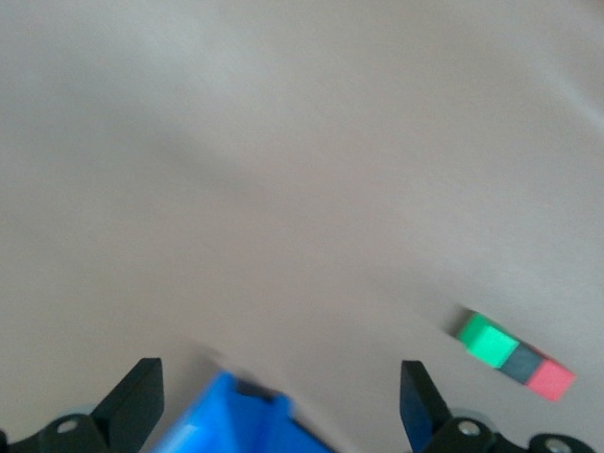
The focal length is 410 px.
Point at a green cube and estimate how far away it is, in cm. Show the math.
Position in the image: (484, 338)
Edge pixels: (476, 356), (498, 326)
Apparent size = √((498 − 476)² + (356 − 326)²) = 37 px
Physical size ≈ 3.7 cm
Distance = focal length × physical size / apparent size = 410 × 3.7 / 37 = 41.0 cm
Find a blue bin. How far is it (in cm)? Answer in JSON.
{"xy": [234, 434], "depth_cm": 34.2}
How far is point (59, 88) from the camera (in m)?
0.424
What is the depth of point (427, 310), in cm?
42.9
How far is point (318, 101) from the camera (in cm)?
40.5
